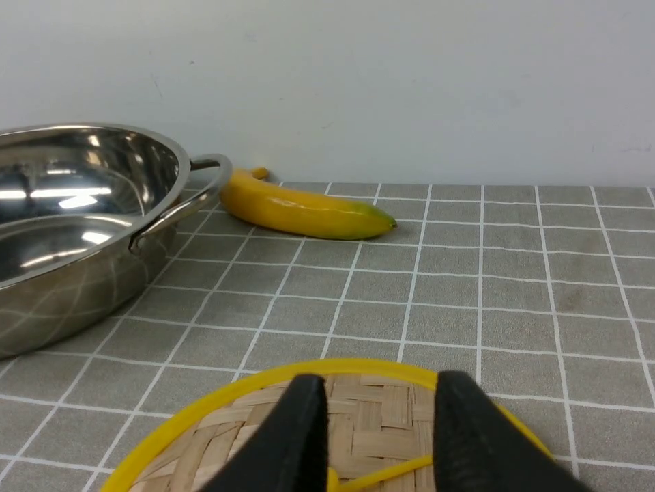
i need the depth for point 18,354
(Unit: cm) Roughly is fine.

41 cm.

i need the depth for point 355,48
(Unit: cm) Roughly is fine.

52 cm.

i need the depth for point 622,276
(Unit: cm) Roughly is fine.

42 cm.

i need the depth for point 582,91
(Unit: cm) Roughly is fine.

50 cm.

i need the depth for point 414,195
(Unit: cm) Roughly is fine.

55 cm.

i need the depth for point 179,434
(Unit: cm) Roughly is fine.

31 cm.

